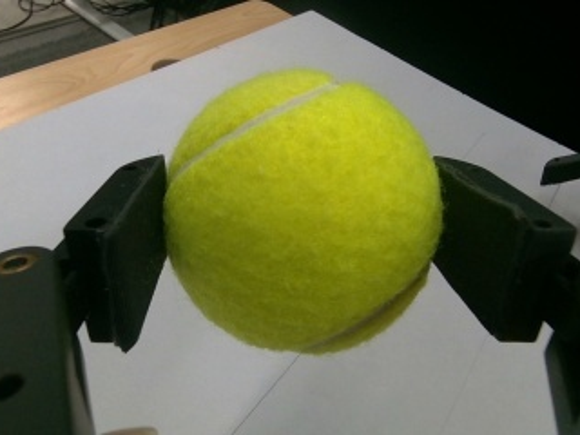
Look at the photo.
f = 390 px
range to the ball @ <303, 211>	3.1 in
range to pixel <283, 254>	3.2 in
range to pixel <410, 20>	32.6 in
range to pixel <136, 189>	3.4 in
range to pixel <486, 310>	3.5 in
range to pixel <231, 118>	3.4 in
sensor-to-pixel <8, 396> distance	2.0 in
